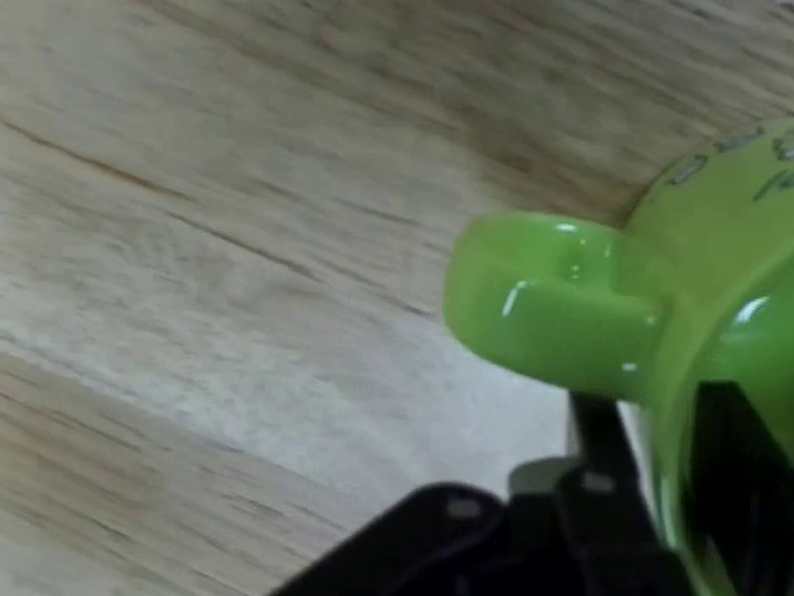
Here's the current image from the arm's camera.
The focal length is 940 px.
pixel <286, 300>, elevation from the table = 0.0 inches
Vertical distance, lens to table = 8.7 inches
